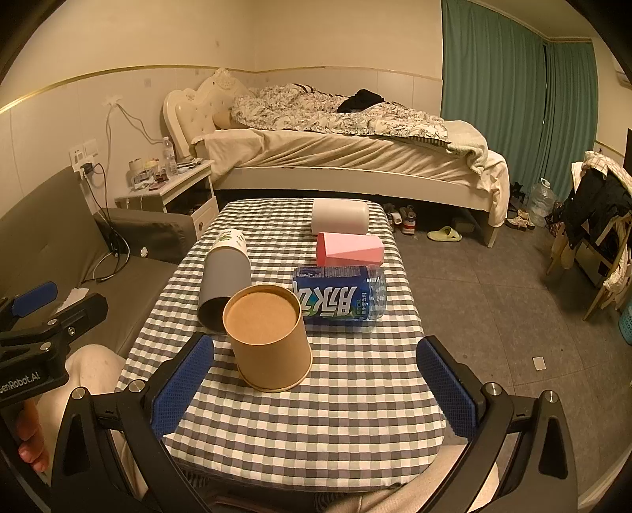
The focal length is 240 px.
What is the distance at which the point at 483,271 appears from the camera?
1158 millimetres

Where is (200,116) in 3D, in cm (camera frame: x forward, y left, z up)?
(130.6, 79.3, 101.9)

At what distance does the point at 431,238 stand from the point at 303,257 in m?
1.236

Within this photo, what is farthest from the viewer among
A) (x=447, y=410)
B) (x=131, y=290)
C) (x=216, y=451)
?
(x=131, y=290)

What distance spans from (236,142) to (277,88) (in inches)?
32.91

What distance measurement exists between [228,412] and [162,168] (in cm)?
138.8

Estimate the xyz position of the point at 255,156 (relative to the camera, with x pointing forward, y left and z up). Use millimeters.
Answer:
(1281, 346, 625)

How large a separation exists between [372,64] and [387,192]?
6.057ft

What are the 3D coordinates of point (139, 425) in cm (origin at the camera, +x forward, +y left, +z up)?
(4.3, 4.9, -4.5)

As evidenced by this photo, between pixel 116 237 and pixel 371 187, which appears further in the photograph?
pixel 371 187

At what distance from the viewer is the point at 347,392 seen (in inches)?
9.19

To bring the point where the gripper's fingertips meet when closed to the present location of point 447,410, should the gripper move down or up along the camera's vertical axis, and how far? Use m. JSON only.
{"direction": "down", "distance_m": 0.017}

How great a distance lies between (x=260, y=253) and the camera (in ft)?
1.405

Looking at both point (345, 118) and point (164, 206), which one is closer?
point (164, 206)

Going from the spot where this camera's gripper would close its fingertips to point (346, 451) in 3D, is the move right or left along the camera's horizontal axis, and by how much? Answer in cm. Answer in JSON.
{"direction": "right", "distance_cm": 2.8}

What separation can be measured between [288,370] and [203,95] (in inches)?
74.55

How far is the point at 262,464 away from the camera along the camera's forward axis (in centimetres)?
16.8

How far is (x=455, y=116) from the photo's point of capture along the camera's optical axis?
2044 mm

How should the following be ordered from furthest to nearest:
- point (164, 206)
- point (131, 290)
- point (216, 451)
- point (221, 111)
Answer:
point (221, 111) → point (164, 206) → point (131, 290) → point (216, 451)

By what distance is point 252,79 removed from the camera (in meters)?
2.105

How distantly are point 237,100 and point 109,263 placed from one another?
1.373m

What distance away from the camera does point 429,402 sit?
0.213 meters

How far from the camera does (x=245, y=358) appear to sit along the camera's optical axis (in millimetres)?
206

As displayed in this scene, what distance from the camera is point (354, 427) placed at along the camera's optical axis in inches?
7.88

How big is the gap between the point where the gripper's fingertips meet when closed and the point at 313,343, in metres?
0.166

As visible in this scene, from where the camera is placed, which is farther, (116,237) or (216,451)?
(116,237)

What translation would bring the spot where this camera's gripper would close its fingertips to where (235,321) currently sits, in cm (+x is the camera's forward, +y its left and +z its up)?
(8.4, 7.5, -1.6)
